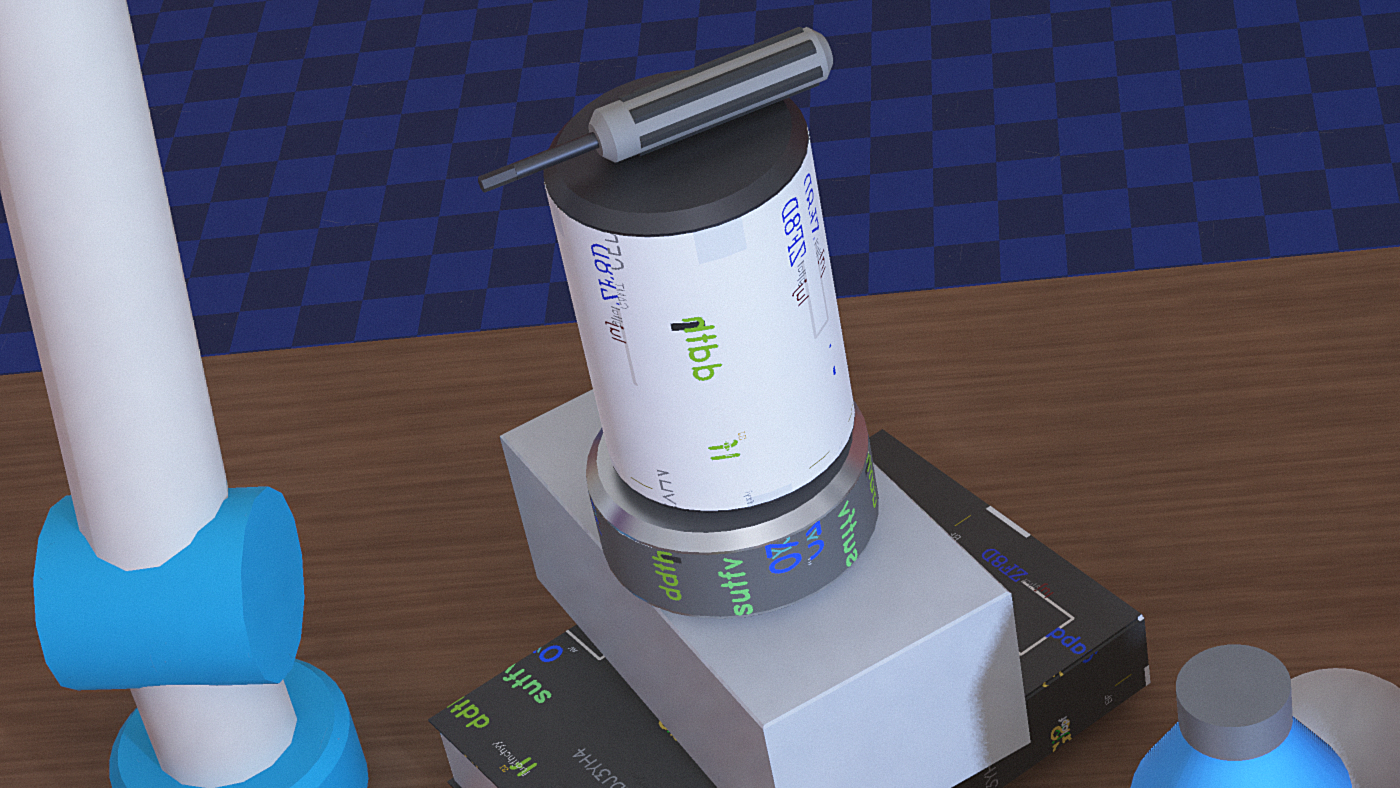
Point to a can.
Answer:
(707, 308)

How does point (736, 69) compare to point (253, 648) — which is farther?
point (253, 648)

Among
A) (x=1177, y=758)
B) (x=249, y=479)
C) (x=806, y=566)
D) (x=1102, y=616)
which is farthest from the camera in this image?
(x=249, y=479)

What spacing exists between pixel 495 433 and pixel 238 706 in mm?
213

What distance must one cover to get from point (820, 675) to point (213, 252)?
165.9cm

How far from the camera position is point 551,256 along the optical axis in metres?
2.41

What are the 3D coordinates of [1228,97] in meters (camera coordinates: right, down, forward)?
(0.413, -0.232, 2.426)

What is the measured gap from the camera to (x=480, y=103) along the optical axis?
258.3 centimetres

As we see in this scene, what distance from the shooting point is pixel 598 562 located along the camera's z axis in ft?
3.14

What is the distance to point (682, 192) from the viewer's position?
83.2cm

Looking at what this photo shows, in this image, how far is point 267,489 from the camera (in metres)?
0.96

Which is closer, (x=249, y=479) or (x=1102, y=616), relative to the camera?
(x=1102, y=616)

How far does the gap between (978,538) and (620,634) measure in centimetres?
12.8

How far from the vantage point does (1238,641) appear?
3.349 feet

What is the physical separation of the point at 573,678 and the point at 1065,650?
6.21 inches

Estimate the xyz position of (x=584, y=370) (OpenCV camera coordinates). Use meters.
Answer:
(-0.044, -0.009, 1.181)

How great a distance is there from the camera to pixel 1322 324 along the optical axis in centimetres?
113.4

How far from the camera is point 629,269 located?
83.7 centimetres
